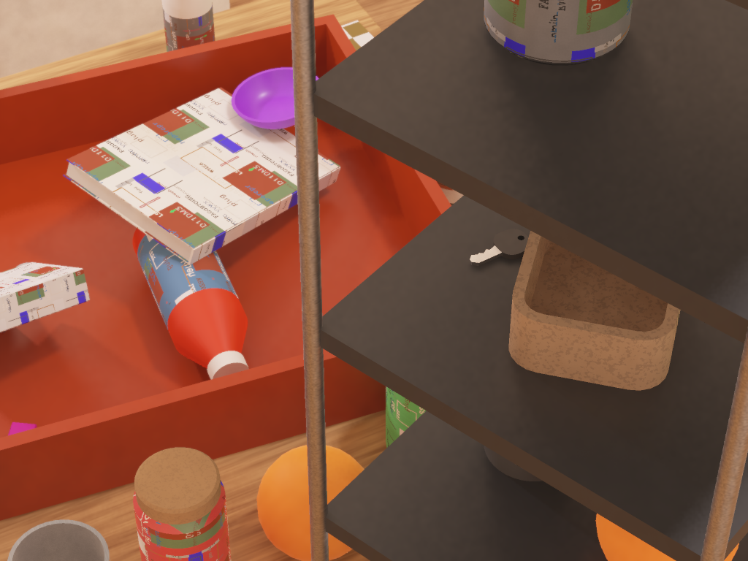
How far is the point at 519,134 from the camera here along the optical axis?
2.895 feet

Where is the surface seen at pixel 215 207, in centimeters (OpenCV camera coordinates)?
(-12.8, -5.9, 149.7)

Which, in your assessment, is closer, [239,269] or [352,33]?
[239,269]

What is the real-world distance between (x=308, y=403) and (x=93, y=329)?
1.550 feet

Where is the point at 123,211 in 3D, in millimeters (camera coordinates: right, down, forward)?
(-200, -55, 1479)

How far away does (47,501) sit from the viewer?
1.364 meters

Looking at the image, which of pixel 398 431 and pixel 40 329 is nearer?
pixel 398 431

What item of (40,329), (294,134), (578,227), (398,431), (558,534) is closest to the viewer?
(578,227)

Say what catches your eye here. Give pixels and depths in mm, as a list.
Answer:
- book [196, 175]: 1524 mm
- bottle [196, 306]: 1429 mm

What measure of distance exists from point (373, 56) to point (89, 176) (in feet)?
1.979

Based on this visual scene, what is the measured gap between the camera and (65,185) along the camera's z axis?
1.619 meters

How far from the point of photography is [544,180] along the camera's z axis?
85.9cm

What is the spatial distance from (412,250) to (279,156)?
0.532m

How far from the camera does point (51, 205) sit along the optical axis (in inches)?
62.99

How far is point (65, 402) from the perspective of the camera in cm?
143.8

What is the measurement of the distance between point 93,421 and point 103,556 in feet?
0.396

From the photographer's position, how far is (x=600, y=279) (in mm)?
1045

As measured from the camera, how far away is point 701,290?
31.79 inches
